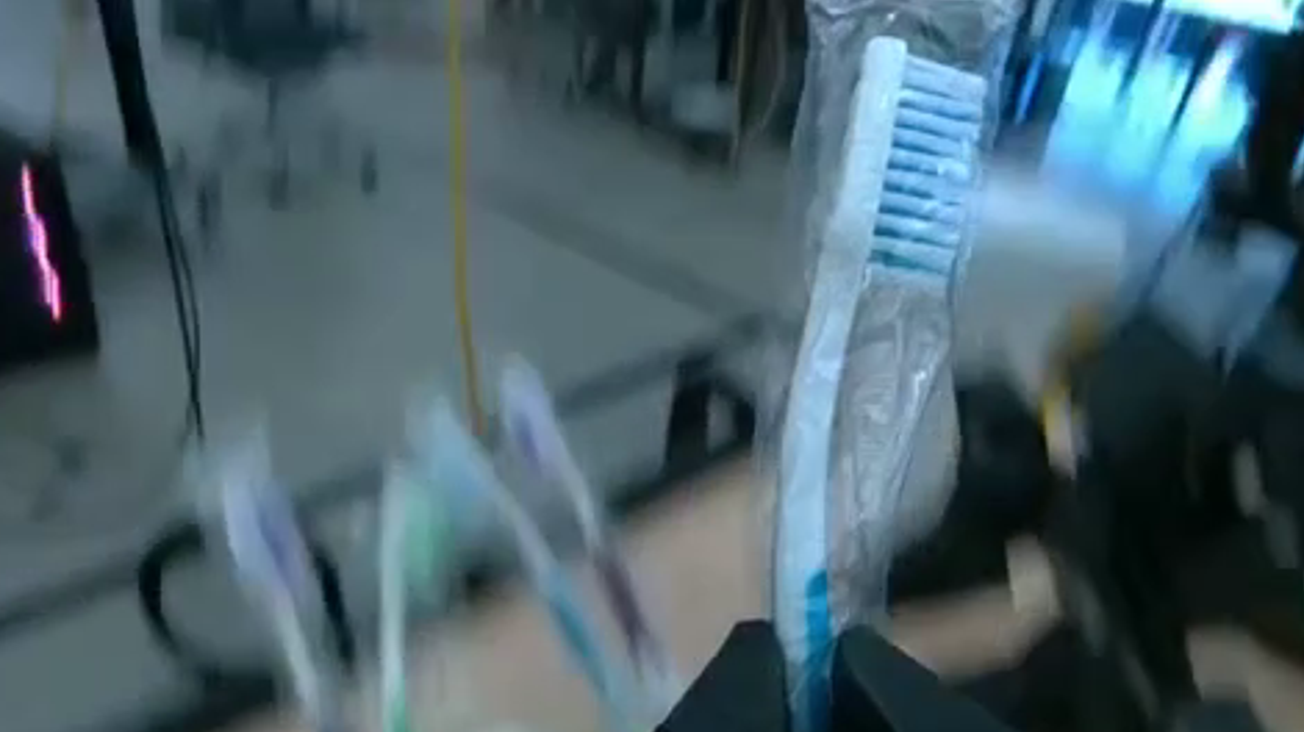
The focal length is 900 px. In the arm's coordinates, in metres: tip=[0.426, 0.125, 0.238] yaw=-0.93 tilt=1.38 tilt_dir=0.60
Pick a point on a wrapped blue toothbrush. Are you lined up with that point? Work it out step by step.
Wrapped blue toothbrush: at (861, 298)
Spot straight below the gripper: (806, 656)
Error right in the image ~ 0.001 m
Error up in the image ~ 0.027 m
Image right, in the arm's axes = (cos(yaw), sin(yaw)) = (cos(-0.93), sin(-0.93)) = (0.598, -0.802)
Image up, in the arm's axes = (-sin(yaw), cos(yaw)) = (0.802, 0.598)
Move = error right * image right + error up * image up = 0.001 * (0.598, -0.802) + 0.027 * (0.802, 0.598) = (0.022, 0.015) m
Target = tip + move = (0.426, 0.125) + (0.022, 0.015) = (0.448, 0.140) m
Distance to move = sqrt(0.022**2 + 0.015**2) = 0.027 m
Lined up (within 0.02 m)? 0.027 >= 0.02, so no
